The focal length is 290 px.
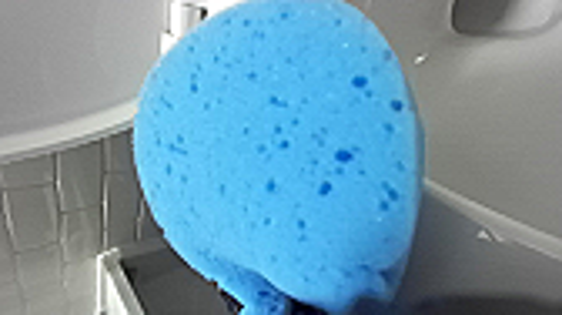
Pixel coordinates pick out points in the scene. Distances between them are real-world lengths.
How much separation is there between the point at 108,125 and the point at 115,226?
0.577m

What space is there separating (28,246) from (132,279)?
0.272 meters

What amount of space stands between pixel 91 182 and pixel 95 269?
11.25 inches

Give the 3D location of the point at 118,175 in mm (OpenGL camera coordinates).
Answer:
(-335, -34, -633)

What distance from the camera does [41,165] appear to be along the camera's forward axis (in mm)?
523

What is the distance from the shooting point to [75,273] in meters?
0.709

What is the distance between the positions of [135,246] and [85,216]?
17.2 cm

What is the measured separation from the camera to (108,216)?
67.6 cm

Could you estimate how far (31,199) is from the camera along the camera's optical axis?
0.546 meters

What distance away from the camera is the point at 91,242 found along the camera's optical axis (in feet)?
2.267

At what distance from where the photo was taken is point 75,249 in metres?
0.670

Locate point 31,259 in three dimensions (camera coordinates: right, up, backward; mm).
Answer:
(-514, -212, -617)

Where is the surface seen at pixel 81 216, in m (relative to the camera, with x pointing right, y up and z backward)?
(-0.416, -0.122, -0.633)

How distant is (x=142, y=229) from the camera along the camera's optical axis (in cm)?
76.6

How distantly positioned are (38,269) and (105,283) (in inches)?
5.64

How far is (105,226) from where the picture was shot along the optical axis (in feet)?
2.254

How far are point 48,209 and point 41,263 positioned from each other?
15.5 cm

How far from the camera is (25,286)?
25.41 inches
